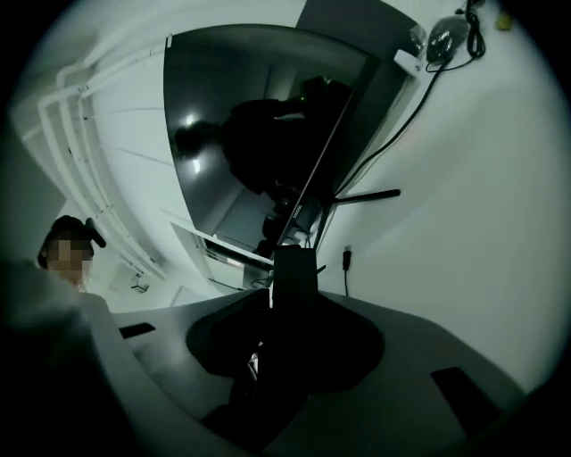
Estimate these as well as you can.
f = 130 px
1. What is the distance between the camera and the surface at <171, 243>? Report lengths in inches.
The surface at <171, 243> sits about 55.2 in away.
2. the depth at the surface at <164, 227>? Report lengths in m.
Around 1.123 m.
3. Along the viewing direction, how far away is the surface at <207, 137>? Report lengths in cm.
Roughly 22.1 cm.
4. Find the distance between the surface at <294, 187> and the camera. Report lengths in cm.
I'd estimate 27.0 cm.
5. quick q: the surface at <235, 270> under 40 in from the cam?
No.
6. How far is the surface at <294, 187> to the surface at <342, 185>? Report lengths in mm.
They're about 158 mm apart.
